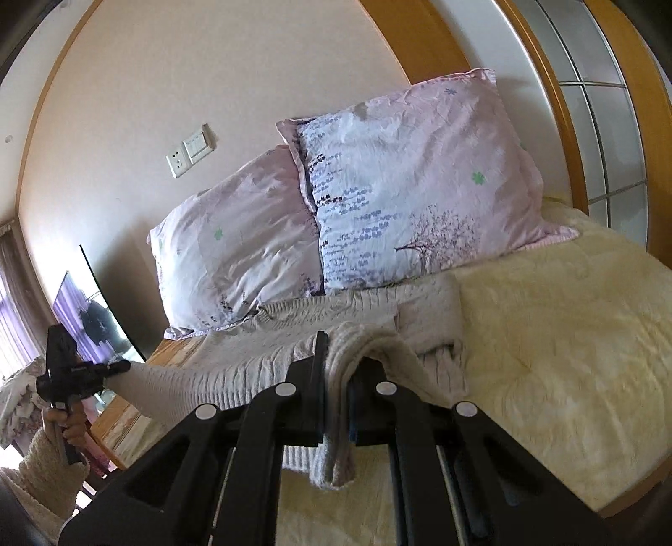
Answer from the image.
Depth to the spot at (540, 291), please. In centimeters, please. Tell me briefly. The depth of the spot at (540, 291) is 25 cm.
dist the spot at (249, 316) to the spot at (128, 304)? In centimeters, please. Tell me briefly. Straight-line distance, the spot at (249, 316) to the spot at (128, 304): 69 cm.
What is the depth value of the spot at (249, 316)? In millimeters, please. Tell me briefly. The distance between the lens and the spot at (249, 316) is 497 mm.
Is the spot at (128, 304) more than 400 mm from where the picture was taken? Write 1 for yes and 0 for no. 1
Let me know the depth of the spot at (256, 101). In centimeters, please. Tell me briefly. The camera is separated from the spot at (256, 101) by 47 cm.
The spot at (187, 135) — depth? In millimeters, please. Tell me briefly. From the viewpoint of this photo, the spot at (187, 135) is 511 mm away.
